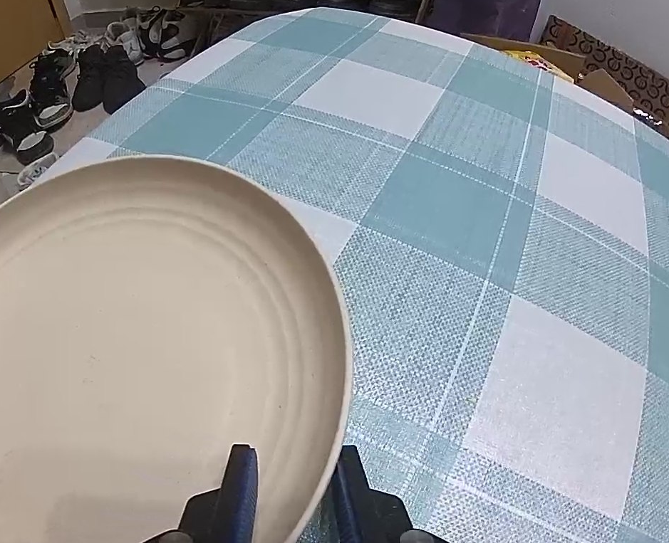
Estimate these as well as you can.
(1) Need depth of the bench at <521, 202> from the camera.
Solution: approximately 21.6cm
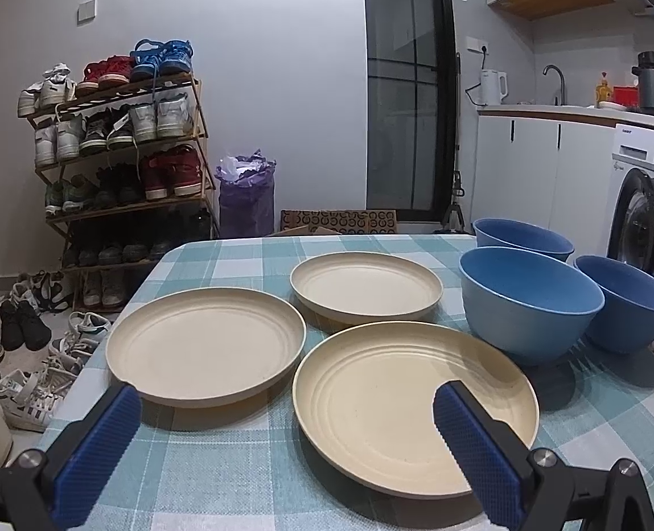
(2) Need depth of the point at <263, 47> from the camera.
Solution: approximately 118.2cm
